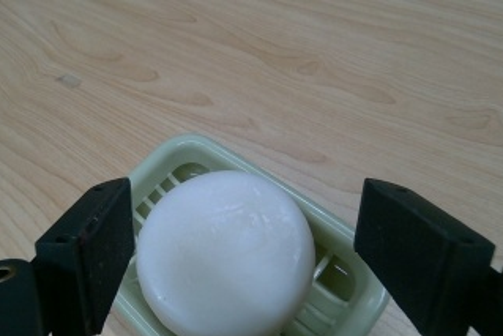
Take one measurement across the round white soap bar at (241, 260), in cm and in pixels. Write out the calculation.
Real size ≈ 6.2 cm
Edge pixels: (137, 260), (312, 260)
Size in the image = 312 - 137 = 175 px
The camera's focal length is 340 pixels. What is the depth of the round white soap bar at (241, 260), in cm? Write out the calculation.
Distance = focal length * real size / size in the image = 340 * 6.2 / 175 = 12.0 cm
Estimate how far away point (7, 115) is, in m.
0.252
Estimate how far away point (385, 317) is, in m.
0.147
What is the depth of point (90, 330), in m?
0.074
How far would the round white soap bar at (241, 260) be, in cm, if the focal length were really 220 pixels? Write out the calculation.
Distance = focal length * real size / size in the image = 220 * 6.2 / 175 = 7.8 cm
